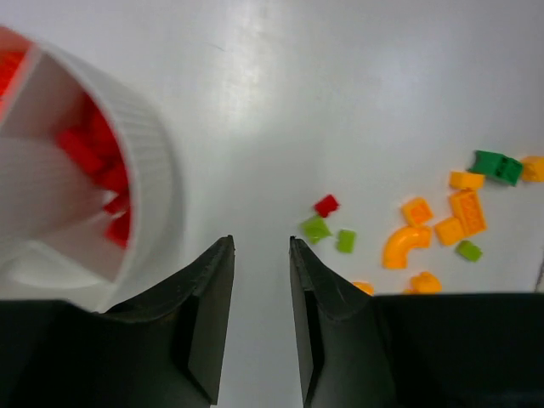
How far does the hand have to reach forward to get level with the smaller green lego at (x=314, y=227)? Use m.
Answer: 0.058 metres
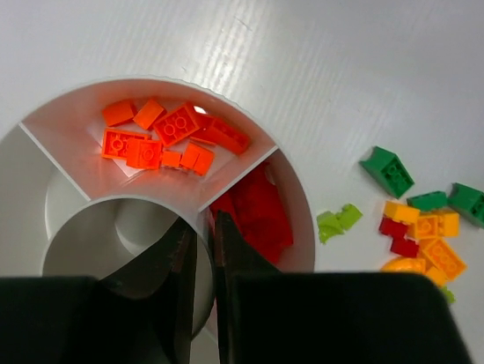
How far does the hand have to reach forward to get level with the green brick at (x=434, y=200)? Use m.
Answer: 0.055 metres
